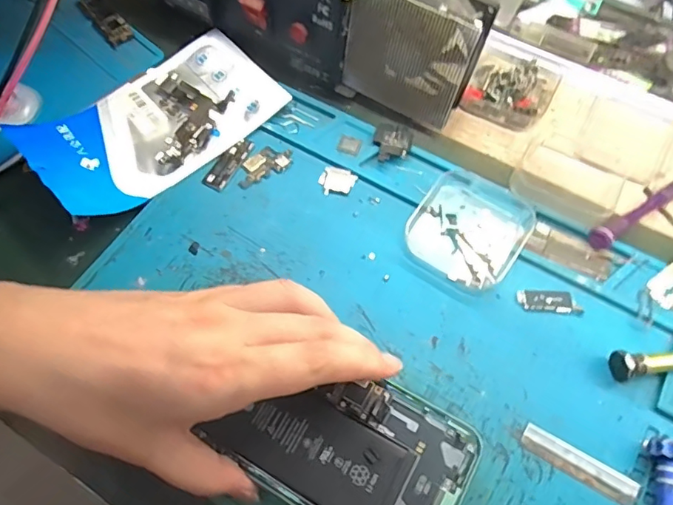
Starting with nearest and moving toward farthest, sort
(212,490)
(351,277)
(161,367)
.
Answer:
(161,367)
(212,490)
(351,277)

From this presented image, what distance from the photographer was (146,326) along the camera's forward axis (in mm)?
206

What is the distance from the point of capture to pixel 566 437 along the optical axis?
273mm

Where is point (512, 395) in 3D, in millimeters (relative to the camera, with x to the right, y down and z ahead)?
(93, 77, 282)

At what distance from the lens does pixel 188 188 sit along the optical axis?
32.9cm

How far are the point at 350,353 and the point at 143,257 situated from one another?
0.151 m

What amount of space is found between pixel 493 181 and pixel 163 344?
0.237 meters

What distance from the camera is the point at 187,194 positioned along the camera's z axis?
12.87 inches

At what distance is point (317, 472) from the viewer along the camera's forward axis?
242 millimetres

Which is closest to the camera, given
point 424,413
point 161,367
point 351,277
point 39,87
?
point 161,367

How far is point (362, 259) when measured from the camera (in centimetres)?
31.3

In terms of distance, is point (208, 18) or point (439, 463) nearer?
point (439, 463)

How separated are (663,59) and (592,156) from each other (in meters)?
0.115

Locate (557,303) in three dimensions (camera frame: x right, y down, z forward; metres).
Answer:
(0.126, 0.030, 0.306)

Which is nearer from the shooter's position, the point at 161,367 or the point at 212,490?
the point at 161,367

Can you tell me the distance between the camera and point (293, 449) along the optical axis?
0.246 m

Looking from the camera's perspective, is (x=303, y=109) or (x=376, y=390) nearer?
(x=376, y=390)

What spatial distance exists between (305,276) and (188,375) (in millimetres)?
120

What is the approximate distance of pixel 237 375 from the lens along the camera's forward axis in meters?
0.204

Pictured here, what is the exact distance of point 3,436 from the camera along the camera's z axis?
108.9 cm

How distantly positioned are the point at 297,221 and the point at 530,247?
0.143 meters

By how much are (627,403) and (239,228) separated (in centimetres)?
23.8

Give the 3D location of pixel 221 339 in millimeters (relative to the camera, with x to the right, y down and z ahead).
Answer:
(-48, 36, 212)
